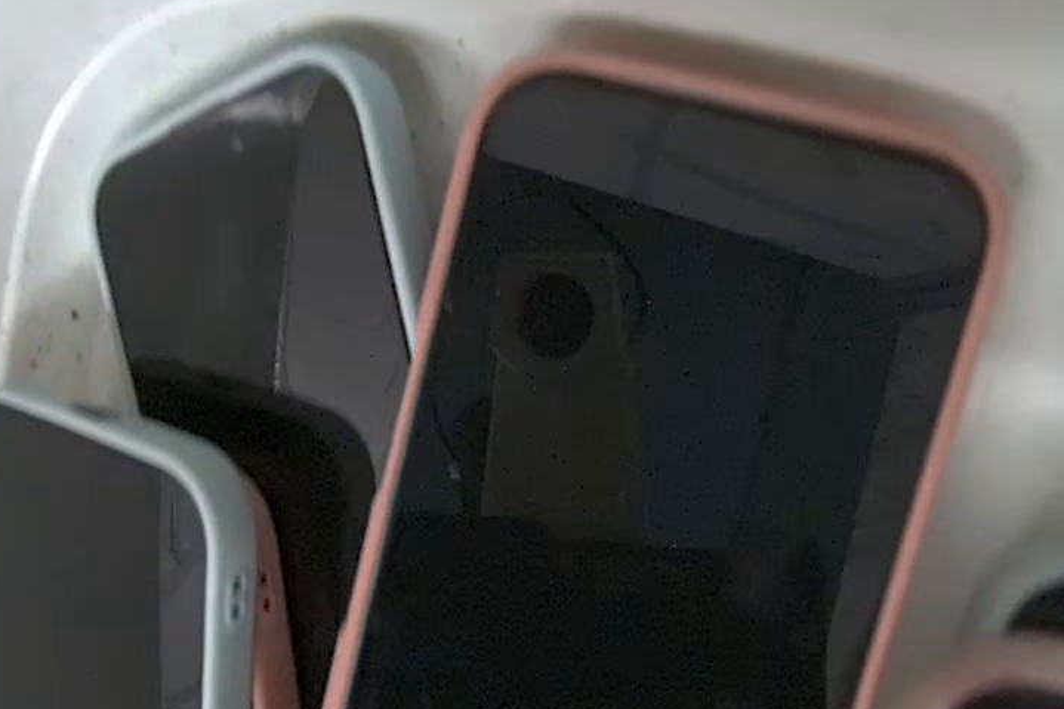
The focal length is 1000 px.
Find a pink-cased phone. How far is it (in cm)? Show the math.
Pixel: (730, 96)
Edge pixels: (365, 543), (875, 689)
Apparent size = sqrt((875 - 365)**2 + (689 - 543)**2) = 530 px
Real size ~ 7.5 cm
Distance = focal length * real size / apparent size = 1000 * 7.5 / 530 = 14.2 cm
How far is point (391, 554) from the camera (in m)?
0.15
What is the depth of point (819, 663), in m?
0.14
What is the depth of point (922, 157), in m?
0.13
